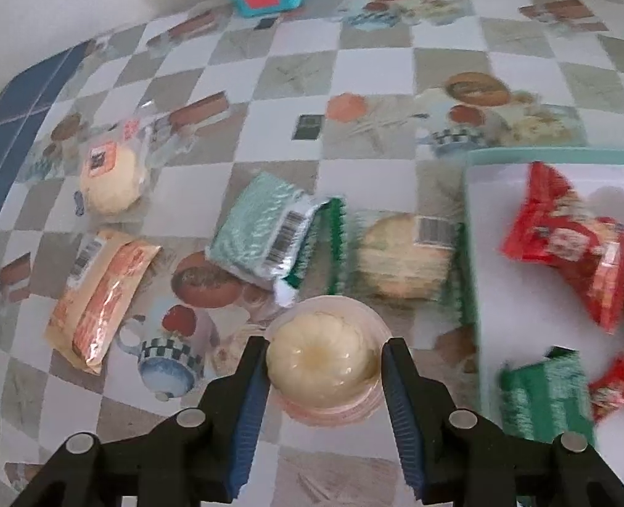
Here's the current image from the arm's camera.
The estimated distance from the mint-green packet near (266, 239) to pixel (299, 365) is 0.120 m.
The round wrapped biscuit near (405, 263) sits 0.194 m from the camera.
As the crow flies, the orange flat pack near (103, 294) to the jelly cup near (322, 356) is 0.187 m.
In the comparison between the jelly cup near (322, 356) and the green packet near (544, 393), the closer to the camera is the jelly cup.
